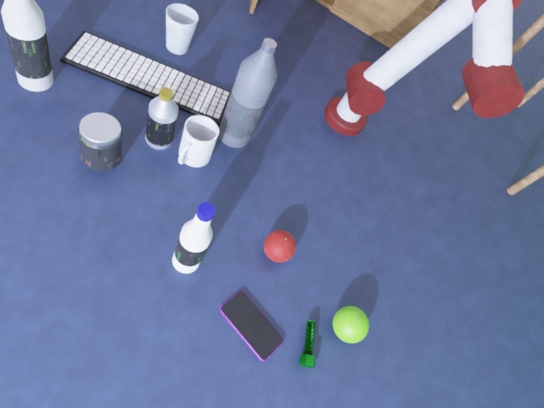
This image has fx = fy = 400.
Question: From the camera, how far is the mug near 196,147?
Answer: about 0.949 m

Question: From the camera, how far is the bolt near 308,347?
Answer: about 0.854 m

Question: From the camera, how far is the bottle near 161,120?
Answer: about 0.914 m

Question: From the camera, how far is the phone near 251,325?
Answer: about 0.852 m

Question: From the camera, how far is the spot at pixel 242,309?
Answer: about 0.862 m

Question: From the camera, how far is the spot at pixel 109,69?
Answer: about 1.057 m

